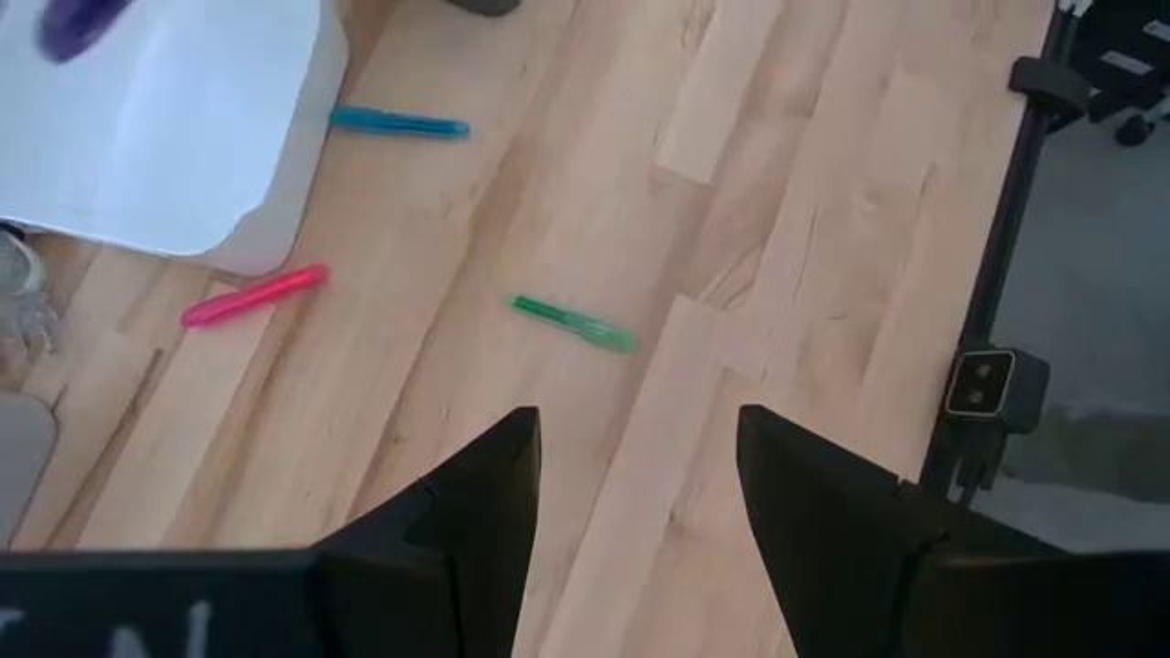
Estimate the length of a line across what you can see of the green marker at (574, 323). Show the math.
Actual size ≈ 8.7 cm
Endpoints: (509, 298), (635, 347)
Apparent size = √((635 − 509)² + (347 − 298)²) = 135 px
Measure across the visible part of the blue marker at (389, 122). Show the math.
Actual size ≈ 9.0 cm
Endpoints: (331, 115), (469, 133)
Apparent size = √((469 − 331)² + (133 − 115)²) = 139 px
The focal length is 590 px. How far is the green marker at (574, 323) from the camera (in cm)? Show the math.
Depth = focal length × actual size ÷ apparent size = 590 × 8.7 ÷ 135 = 38.0 cm
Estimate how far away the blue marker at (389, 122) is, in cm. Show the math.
Depth = focal length × actual size ÷ apparent size = 590 × 9.0 ÷ 139 = 38.2 cm
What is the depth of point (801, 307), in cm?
40.2
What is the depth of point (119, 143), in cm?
36.9
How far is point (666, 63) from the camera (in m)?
0.417
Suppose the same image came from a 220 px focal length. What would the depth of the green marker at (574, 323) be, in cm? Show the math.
Depth = focal length × actual size ÷ apparent size = 220 × 8.7 ÷ 135 = 14.2 cm
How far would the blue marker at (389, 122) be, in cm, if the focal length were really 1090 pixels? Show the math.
Depth = focal length × actual size ÷ apparent size = 1090 × 9.0 ÷ 139 = 70.6 cm
